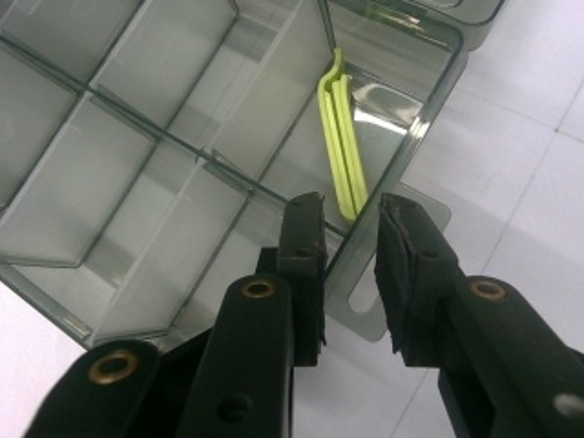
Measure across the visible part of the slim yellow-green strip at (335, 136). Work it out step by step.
Physical span ≈ 1.1 cm
Edge pixels: (324, 138), (355, 133)
Apparent span = √((355 - 324)² + (138 - 133)²) = 31 px
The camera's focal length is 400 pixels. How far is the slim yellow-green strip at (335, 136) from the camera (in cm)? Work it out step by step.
Distance = focal length · physical span / apparent span = 400 · 1.1 / 31 = 14.2 cm
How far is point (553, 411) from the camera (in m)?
0.045
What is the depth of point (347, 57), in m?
0.156
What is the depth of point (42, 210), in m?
0.134
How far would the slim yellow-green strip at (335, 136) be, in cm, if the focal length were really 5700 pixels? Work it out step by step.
Distance = focal length · physical span / apparent span = 5700 · 1.1 / 31 = 202.3 cm
